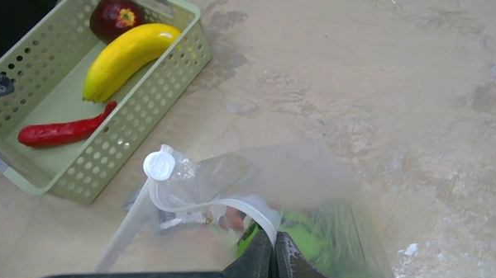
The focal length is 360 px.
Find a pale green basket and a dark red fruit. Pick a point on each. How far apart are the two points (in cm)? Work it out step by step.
Pale green basket: at (69, 170), depth ≈ 39.8 cm
Dark red fruit: at (118, 15), depth ≈ 48.8 cm
Offset across the image ≈ 20.8 cm
Depth offset = 48.8 - 39.8 = 9.0 cm
Distance = √(offset across the image² + depth offset²) = √(20.8² + 9.0²) = 22.7 cm
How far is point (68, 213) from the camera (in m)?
0.459
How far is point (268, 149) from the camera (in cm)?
45.4
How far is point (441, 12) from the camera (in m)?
0.501
